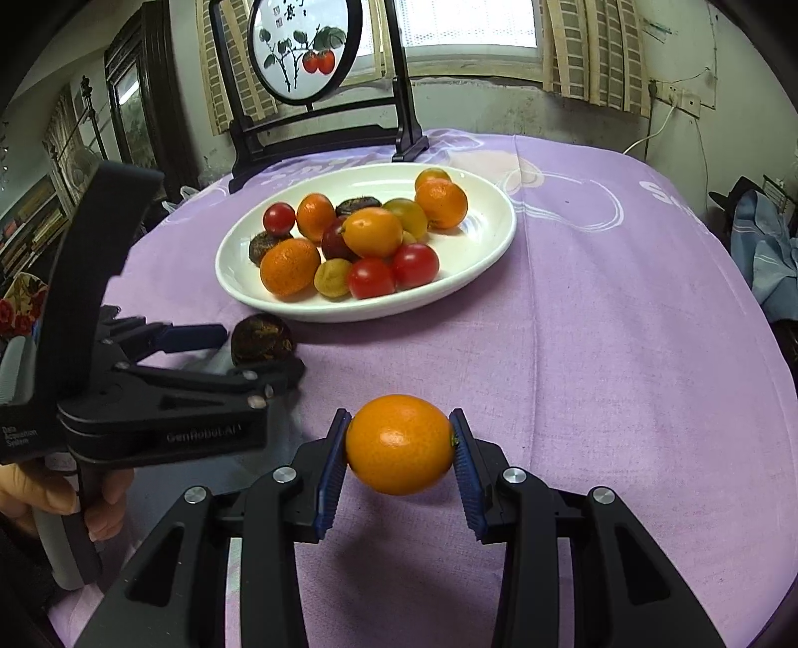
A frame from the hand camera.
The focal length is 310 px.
The true width of the orange at column 400, row 448 is 3.6 centimetres.
From where the picture was taken, the orange at column 400, row 448 is about 9.2 centimetres away.
From the look of it, the white plate is 22.8 centimetres from the camera.
